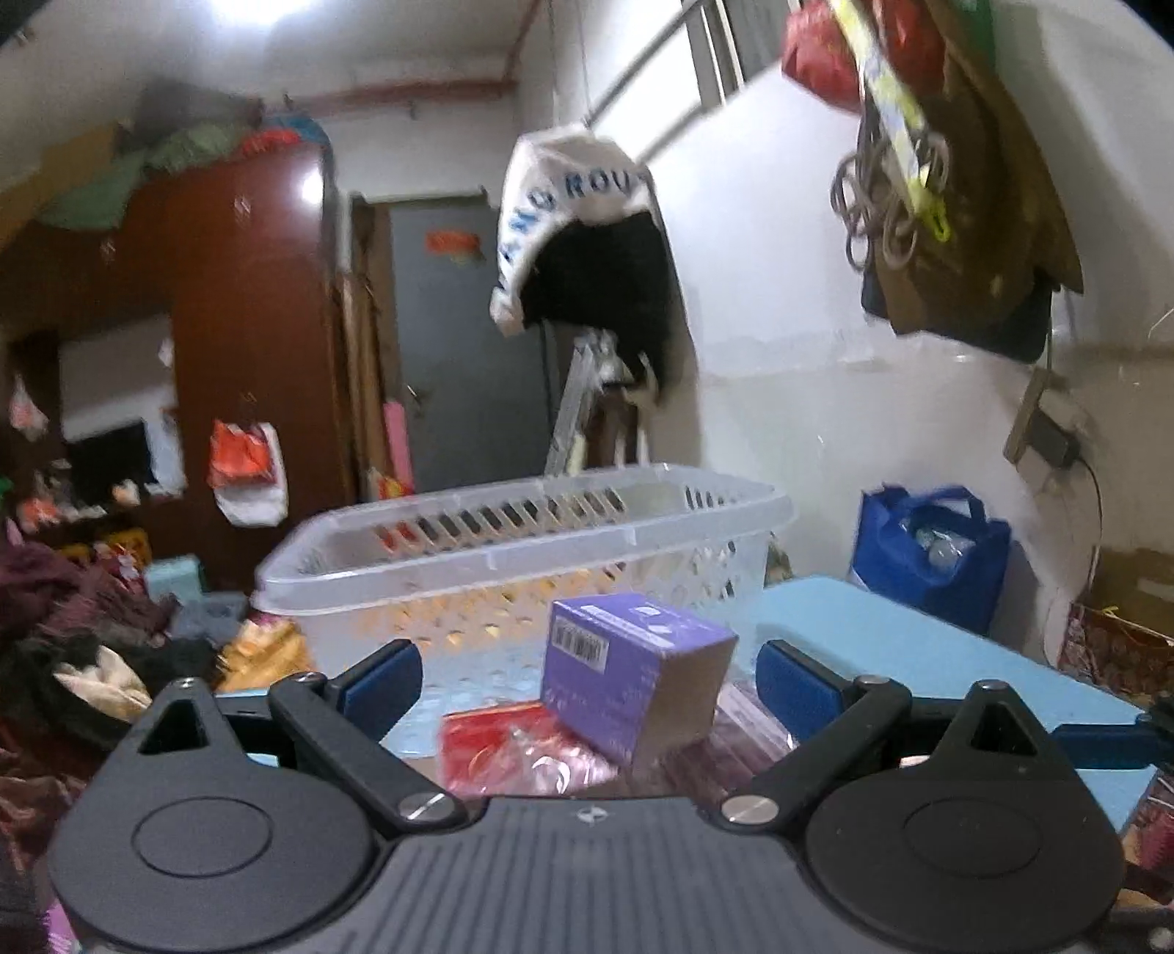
Input: Picture the camera frozen in place: which way must the blue bag at x=890, y=561 move to reach the horizontal centre of the image?
Output: Left
Input: Which direction, right or left, gets the blue bag at x=890, y=561 over to the purple box at x=633, y=674?
Output: Left
Input: To bring the basket at x=462, y=574 to the blue bag at x=890, y=561, should the robot move it toward the left or the right side of the image?
Output: Right
Input: Is the purple box at x=633, y=674 too wide to fit in a gripper that opens to 4 cm? (yes/no)
Output: Yes
Input: Moving the blue bag at x=890, y=561 so it sits at the purple box at x=633, y=674: farther from the camera, or closer to the camera?
Output: Closer
